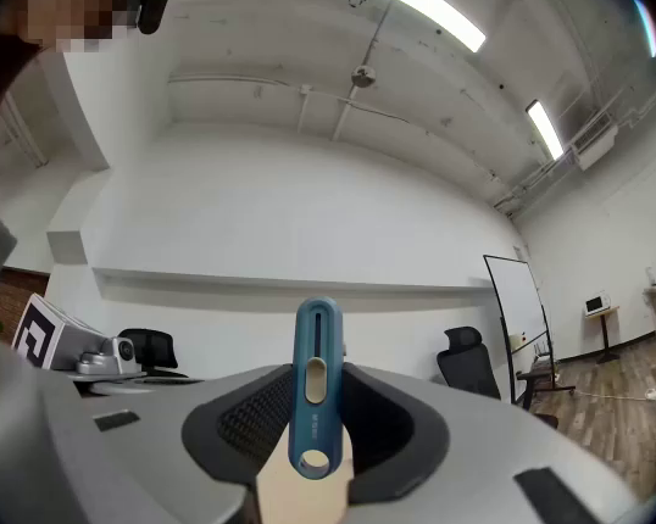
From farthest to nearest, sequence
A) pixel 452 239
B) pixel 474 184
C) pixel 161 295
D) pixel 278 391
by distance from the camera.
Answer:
pixel 474 184, pixel 452 239, pixel 161 295, pixel 278 391

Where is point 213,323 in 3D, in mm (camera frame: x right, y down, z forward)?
(-594, 320, 830)

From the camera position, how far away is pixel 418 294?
137.6 cm

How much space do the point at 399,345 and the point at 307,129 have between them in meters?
2.005

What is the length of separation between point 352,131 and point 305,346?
2086mm

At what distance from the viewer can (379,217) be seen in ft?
4.493

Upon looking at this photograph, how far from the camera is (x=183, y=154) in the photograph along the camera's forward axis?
104.5cm

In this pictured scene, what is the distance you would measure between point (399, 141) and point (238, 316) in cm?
225.3

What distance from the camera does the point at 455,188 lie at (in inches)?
89.31

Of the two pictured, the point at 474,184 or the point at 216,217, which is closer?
the point at 216,217

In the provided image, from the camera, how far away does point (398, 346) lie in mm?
1136

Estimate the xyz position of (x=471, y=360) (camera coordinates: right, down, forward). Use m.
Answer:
(1.019, 0.679, 1.019)

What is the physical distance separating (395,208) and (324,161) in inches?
28.50

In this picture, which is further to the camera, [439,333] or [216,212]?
[439,333]

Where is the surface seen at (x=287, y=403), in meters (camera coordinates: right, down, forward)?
(-0.023, 0.082, 0.088)

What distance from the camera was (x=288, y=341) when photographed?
92.6cm

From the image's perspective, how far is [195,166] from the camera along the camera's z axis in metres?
1.032

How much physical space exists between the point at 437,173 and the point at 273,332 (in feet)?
8.862

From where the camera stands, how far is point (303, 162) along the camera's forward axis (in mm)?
1369

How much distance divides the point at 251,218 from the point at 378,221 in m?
0.891

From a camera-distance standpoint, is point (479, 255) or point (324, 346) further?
point (479, 255)

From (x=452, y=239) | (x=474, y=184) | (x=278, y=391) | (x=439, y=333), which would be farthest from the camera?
(x=474, y=184)

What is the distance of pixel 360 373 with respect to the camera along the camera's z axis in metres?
0.090
